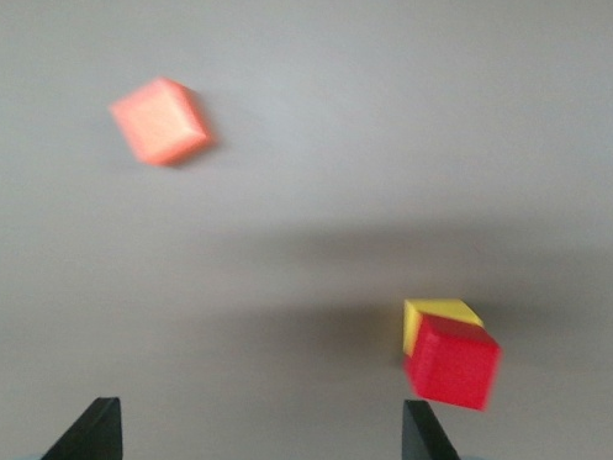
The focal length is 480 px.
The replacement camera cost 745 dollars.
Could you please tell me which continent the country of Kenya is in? Kenya is in Africa.
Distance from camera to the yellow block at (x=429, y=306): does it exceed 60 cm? No
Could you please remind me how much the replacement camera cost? The replacement camera cost 745 dollars.
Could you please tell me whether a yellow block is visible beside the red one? Yes, it is.
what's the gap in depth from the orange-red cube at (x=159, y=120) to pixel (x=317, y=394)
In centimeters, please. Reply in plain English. by 8.0 cm
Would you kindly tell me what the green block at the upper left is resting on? That block is orange, not green.
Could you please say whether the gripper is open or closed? It is open.
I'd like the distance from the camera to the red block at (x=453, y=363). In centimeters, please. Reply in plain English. The red block at (x=453, y=363) sits about 31.9 cm away.
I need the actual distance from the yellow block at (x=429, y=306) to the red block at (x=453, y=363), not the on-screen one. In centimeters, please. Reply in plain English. About 8.8 cm apart.
